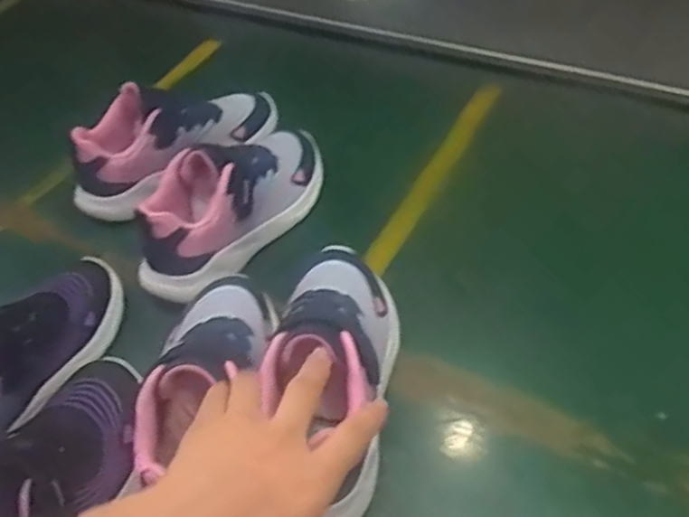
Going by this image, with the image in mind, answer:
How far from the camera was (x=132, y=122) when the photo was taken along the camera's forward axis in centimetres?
63.5

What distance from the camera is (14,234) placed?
2.111ft

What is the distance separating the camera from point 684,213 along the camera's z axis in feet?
2.33

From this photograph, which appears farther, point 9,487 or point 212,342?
point 212,342

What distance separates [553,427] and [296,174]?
30.7cm

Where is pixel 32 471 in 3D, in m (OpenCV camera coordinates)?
(-0.176, 0.120, 0.386)

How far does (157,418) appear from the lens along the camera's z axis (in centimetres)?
42.1

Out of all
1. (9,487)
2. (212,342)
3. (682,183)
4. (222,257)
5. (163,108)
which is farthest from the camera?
(682,183)

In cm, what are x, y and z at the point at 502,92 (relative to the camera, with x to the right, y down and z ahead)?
(17.0, -17.9, 74.1)

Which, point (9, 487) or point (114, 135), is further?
point (114, 135)

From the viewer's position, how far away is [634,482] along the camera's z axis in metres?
0.44

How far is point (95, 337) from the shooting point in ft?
1.73

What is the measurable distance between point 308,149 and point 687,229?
0.41 m

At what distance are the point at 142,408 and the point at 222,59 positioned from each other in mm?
579

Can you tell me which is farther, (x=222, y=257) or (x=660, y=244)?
(x=660, y=244)

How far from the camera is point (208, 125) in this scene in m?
0.65

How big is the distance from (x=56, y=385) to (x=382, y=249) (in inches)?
11.01

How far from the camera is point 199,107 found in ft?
2.14

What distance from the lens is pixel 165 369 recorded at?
0.41m

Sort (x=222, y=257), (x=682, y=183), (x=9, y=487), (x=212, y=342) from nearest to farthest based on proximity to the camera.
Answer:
(x=9, y=487), (x=212, y=342), (x=222, y=257), (x=682, y=183)

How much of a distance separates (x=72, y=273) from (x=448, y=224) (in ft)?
1.20

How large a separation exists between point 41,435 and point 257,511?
198mm

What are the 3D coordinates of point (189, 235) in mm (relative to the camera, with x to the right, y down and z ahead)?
(-121, -18, 536)
